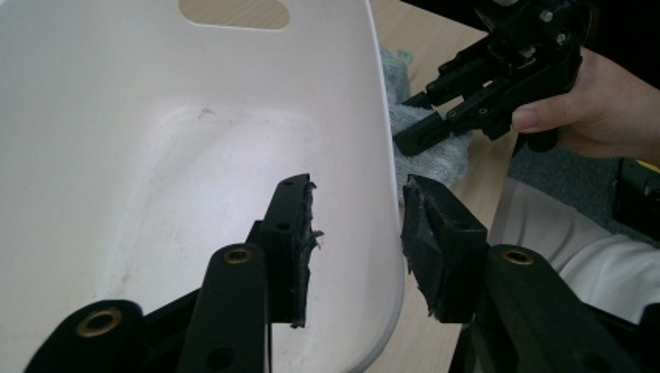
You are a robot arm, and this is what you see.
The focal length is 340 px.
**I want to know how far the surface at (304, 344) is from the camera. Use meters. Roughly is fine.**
Around 0.22 meters.

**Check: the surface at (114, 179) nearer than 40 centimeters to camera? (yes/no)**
Yes

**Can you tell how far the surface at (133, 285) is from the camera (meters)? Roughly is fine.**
It's about 0.23 meters away.

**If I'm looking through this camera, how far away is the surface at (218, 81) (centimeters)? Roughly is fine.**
About 30 centimeters from the camera.

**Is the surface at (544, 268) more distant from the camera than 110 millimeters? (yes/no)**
No

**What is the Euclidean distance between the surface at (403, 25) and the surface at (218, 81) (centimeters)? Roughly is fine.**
About 28 centimeters, straight-line.

